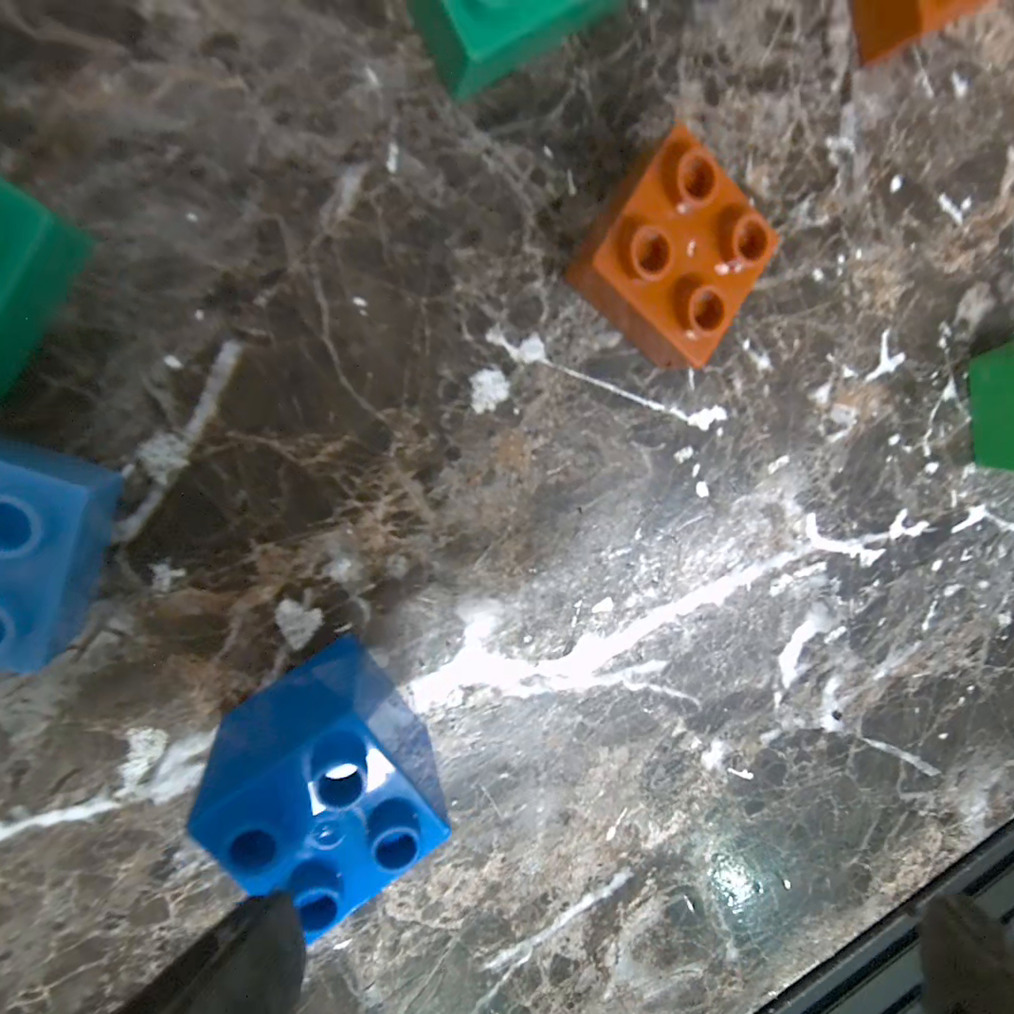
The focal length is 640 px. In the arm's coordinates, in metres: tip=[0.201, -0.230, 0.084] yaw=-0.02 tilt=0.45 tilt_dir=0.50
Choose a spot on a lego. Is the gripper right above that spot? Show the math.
Lego: pixel (678, 250)
Where the gripper would land: (490, 712)
Error right in the picture ≈ 0.038 m
Error up in the picture ≈ 0.099 m
Picture right, in the arm's axes = (cos(yaw), sin(yaw)) = (cos(-0.02), sin(-0.02)) = (1.000, -0.020)
Picture up, in the arm's axes = (-sin(yaw), cos(yaw)) = (0.020, 1.000)
Move = error right * picture right + error up * picture up = 0.038 * (1.000, -0.020) + 0.099 * (0.020, 1.000) = (0.040, 0.098) m
Target = tip + move = (0.201, -0.230) + (0.040, 0.098) = (0.241, -0.132) m
Distance to move = sqrt(0.040^2 + 0.098^2) = 0.106 m
Lined up (within 0.02 m)? 0.106 >= 0.02, so no
